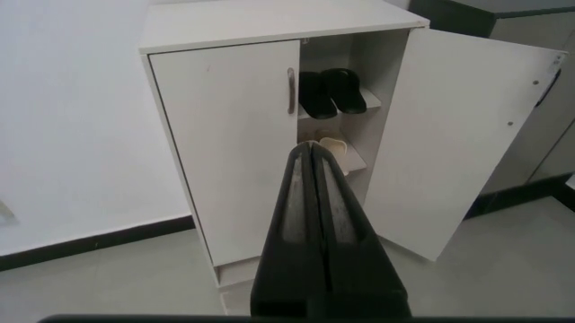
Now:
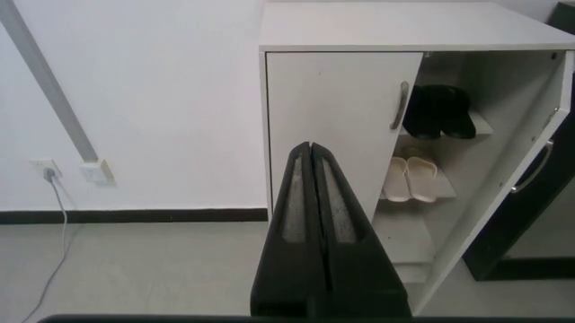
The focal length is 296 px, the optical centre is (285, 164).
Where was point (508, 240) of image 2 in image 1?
hidden
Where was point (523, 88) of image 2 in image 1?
[394, 63]
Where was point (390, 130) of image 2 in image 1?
[288, 115]
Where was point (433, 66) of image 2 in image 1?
[324, 52]
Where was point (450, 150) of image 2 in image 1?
[355, 126]
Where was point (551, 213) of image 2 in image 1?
hidden
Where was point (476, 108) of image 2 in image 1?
[366, 85]
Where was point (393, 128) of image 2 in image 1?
[290, 113]
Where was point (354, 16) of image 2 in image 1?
[236, 13]
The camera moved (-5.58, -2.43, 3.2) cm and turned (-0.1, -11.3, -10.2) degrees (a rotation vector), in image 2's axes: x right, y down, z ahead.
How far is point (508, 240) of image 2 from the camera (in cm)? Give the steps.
Match in image 1: hidden, so can't triangulate
Estimated depth ~ 82.8 cm
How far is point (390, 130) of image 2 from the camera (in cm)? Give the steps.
Match in image 1: (288, 115)
Lens distortion: small
Corrected for the turn = (288, 115) rotated by (0.1, 11.3, 10.2) degrees = (356, 120)
Shift in x = 356 - 390 = -34 px
Pixels from centre = 356 - 285 = 71 px
Depth = (focal length * move right - pixels from centre * move ahead) / shift = (296 * (-5.58) - 71 * 3.2) / (-34) = (-1651.68 - 227.2) / (-34) = -1878.88 / (-34) = 55.3 cm
